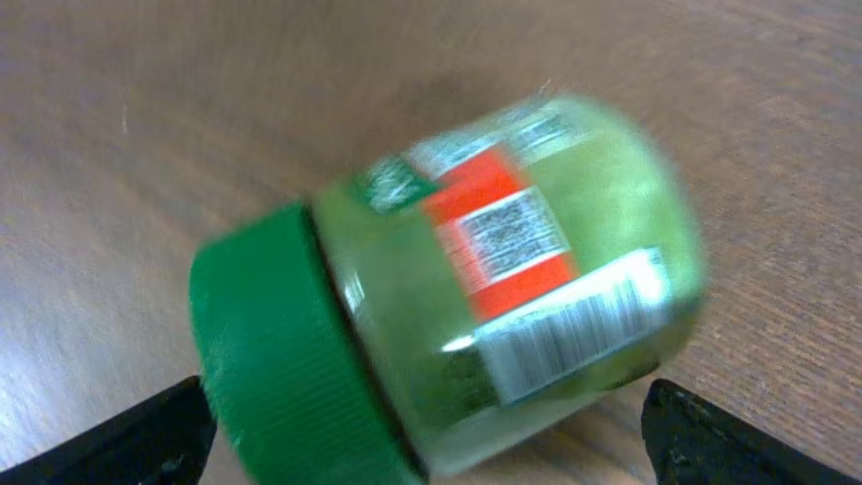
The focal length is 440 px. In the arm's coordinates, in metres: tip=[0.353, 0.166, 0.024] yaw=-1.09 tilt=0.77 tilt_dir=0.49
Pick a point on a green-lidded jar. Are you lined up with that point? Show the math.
Green-lidded jar: at (445, 301)
Spot straight below the gripper: (426, 401)
Error right in the picture ~ 0.003 m
Error up in the picture ~ 0.015 m
Picture right, in the arm's axes = (cos(yaw), sin(yaw)) = (cos(-1.09), sin(-1.09)) = (0.462, -0.887)
Picture up, in the arm's axes = (-sin(yaw), cos(yaw)) = (0.887, 0.462)
Move = error right * picture right + error up * picture up = 0.003 * (0.462, -0.887) + 0.015 * (0.887, 0.462) = (0.015, 0.004) m
Target = tip + move = (0.353, 0.166) + (0.015, 0.004) = (0.368, 0.170) m
Length of the move = sqrt(0.015**2 + 0.004**2) = 0.016 m
Lined up (within 0.02 m)? 0.016 < 0.02, so yes
